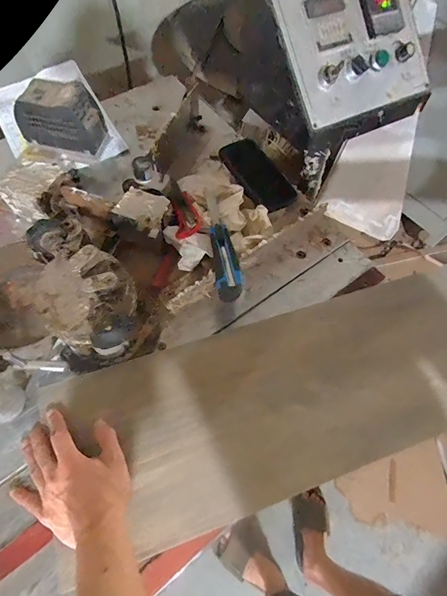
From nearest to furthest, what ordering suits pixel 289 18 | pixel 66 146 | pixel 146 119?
pixel 289 18 → pixel 66 146 → pixel 146 119

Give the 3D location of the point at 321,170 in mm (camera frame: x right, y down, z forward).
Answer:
(226, -295, 759)

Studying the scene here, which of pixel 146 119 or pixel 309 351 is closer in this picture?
pixel 309 351

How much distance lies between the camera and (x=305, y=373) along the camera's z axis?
494 millimetres

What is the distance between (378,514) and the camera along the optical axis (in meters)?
1.132

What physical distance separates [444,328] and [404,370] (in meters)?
0.107

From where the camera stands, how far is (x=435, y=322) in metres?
0.538

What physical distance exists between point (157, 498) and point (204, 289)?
304mm

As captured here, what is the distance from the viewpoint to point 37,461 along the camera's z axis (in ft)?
1.325

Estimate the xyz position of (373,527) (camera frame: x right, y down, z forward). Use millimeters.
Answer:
(508, 776, 1114)

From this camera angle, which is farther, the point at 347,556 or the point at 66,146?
the point at 347,556

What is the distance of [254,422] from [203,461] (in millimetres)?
87

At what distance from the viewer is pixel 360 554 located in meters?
1.062

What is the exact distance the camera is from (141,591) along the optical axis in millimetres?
293

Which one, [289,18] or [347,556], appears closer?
[289,18]

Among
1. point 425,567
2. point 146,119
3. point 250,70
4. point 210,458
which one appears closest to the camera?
point 210,458

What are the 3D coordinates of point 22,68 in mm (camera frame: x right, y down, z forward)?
(-637, -730, 1046)

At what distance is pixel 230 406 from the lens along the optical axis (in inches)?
18.61

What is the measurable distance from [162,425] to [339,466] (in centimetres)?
24.8

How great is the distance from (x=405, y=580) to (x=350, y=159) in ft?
5.284

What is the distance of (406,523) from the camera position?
3.677ft

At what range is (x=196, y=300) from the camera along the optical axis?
54.4 centimetres

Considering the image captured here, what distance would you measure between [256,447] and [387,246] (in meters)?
1.521
